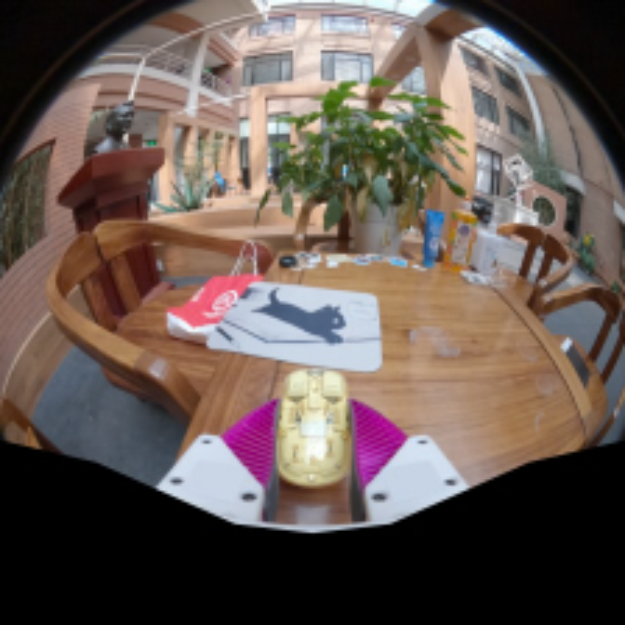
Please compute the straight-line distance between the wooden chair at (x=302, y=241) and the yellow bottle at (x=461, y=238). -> roughly 22.5 inches
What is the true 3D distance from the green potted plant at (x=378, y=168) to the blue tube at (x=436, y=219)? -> roughly 19.5 inches
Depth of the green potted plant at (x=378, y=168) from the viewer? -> roughly 34.9 inches
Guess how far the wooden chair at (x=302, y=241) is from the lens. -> roughly 35.7 inches
